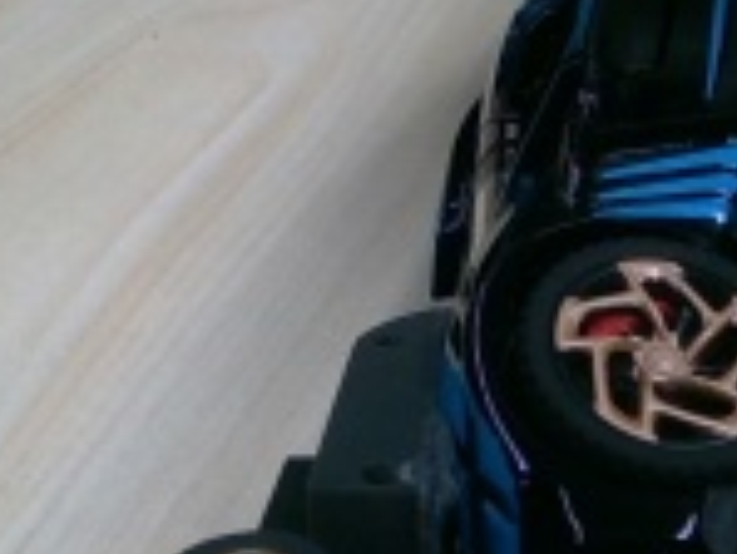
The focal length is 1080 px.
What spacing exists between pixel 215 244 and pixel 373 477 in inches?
4.15

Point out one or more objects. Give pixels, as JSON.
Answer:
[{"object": "black toy car", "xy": [640, 230]}]

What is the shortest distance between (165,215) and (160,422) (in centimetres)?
4.0

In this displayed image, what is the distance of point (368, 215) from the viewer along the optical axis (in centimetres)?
17.7

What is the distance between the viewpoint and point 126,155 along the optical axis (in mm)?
188

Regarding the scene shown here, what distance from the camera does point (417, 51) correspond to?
0.669 ft

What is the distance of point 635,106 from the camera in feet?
0.274

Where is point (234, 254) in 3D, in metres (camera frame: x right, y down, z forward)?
(-0.020, -0.003, 0.173)

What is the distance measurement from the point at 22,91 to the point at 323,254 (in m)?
0.067

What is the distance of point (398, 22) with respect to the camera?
0.688 feet

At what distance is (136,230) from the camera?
0.177 m

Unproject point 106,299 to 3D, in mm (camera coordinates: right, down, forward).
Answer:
(-39, 4, 168)

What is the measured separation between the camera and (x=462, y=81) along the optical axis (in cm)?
19.8

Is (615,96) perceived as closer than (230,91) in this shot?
Yes

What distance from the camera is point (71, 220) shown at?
0.179 meters

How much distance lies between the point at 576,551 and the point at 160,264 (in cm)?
11.4
